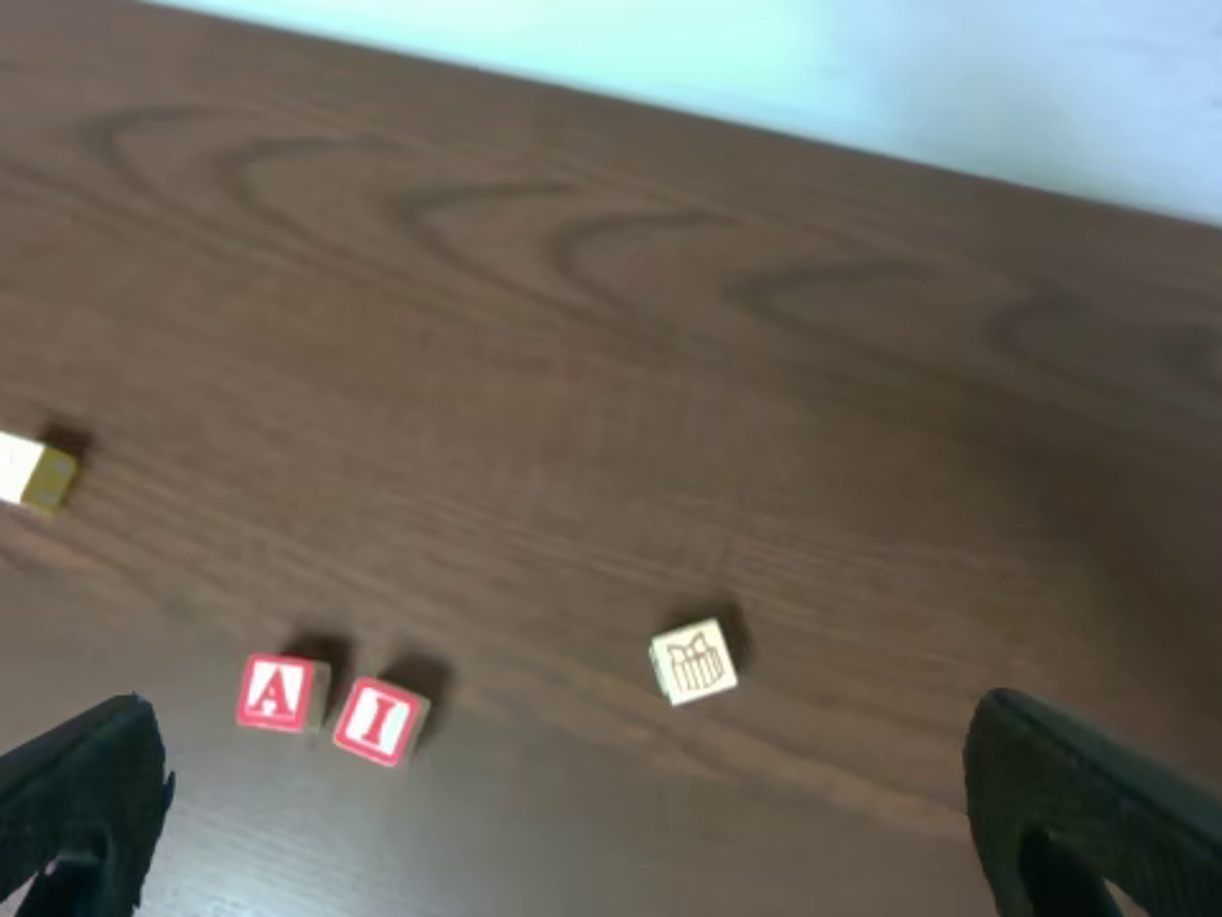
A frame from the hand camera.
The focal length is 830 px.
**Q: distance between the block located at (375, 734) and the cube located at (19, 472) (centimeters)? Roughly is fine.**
22 centimeters

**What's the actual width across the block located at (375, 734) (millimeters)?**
34 millimeters

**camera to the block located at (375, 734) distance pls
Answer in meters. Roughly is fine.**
0.36 meters

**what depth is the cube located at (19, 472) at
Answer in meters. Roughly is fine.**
0.40 meters

